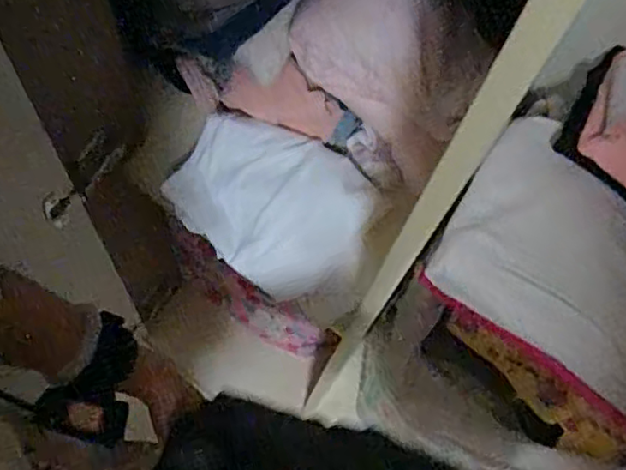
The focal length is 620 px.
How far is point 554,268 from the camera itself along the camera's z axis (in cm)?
71.5

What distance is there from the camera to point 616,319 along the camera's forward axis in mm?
715

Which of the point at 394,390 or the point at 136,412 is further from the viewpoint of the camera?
the point at 394,390

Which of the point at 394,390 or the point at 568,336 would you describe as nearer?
the point at 568,336

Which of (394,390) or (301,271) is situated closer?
(301,271)

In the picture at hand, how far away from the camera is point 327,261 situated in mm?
694

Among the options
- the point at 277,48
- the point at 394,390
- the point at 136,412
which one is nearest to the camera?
the point at 136,412

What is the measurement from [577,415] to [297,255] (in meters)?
0.367

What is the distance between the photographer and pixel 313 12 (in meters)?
0.621

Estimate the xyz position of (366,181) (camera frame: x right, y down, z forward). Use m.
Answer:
(0.064, -0.065, 0.750)

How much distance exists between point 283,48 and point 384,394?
465 mm

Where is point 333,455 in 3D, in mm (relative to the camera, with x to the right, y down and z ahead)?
(16, 179, 518)

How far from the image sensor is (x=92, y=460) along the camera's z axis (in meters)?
0.492

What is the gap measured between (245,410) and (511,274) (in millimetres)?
355

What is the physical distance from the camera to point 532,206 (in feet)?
2.342

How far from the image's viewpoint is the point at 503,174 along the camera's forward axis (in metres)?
0.715

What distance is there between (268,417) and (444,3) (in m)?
0.411

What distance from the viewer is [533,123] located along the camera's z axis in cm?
75.1

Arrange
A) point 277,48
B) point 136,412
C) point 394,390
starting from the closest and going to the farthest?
point 136,412 → point 277,48 → point 394,390

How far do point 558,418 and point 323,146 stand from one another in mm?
412

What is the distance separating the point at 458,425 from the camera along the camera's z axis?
0.808 metres

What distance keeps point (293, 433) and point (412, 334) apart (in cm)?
33.5

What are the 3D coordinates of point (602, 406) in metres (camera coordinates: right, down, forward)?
(0.320, 0.188, 0.724)
